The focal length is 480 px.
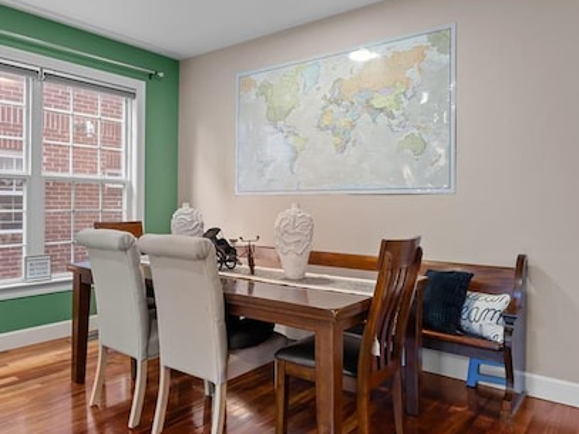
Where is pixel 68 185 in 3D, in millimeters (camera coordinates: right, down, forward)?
(-1887, -269, 3915)

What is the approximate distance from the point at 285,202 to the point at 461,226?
145 centimetres

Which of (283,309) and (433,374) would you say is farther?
(433,374)

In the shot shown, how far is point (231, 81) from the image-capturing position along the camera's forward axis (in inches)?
174

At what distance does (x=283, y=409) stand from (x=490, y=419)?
3.80 ft

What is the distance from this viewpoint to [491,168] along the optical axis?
10.1 ft

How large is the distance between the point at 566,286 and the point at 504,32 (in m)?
1.56

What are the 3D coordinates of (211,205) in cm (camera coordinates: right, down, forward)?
(-77, -11, 458)

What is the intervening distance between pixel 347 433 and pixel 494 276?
1.33 meters

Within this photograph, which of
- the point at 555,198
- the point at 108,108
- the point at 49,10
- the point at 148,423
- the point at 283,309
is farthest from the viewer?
the point at 108,108

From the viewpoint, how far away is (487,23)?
3.09m

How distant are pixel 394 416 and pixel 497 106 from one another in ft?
6.41

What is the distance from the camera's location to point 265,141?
415cm

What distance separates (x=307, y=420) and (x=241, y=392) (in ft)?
1.72

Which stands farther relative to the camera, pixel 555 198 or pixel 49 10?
pixel 49 10

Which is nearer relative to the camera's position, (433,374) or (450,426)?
(450,426)

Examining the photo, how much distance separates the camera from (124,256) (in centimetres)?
230

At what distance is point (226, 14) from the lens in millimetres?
3674

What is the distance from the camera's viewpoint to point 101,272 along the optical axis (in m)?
2.46

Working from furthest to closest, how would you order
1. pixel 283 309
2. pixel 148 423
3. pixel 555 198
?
pixel 555 198 > pixel 148 423 > pixel 283 309

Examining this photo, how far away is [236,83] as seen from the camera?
14.3ft

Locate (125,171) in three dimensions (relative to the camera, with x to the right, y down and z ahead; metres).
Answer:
(-1.56, -0.43, 4.40)

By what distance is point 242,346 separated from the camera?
222 centimetres
